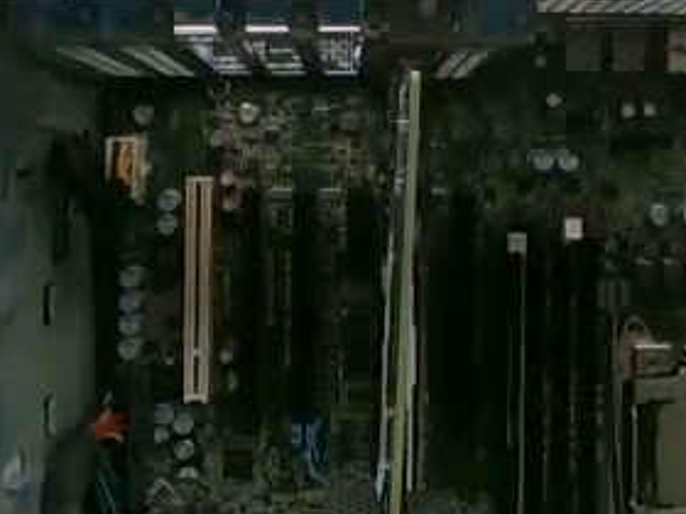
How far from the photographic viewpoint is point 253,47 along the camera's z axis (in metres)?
0.301

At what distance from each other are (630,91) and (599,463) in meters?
0.145

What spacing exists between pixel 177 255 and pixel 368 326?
0.079 meters

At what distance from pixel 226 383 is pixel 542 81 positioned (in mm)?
170

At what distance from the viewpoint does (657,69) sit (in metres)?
0.368

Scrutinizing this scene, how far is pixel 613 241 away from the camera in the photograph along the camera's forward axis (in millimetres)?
382

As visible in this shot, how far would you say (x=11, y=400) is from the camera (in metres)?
0.292

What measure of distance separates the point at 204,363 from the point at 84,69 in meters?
0.119

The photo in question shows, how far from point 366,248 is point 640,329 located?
4.37 inches

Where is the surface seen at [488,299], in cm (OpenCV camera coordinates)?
(5.7, 1.6, 38.2)

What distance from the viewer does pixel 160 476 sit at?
39.0 centimetres

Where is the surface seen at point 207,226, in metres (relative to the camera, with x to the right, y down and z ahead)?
(-0.052, -0.012, 0.371)

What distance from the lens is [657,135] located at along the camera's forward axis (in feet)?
1.241

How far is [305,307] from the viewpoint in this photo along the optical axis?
383mm

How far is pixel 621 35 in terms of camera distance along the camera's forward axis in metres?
0.359

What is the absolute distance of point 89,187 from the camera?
0.325 metres

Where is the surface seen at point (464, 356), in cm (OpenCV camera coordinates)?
(4.7, 3.8, 38.5)

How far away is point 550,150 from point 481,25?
0.121 metres
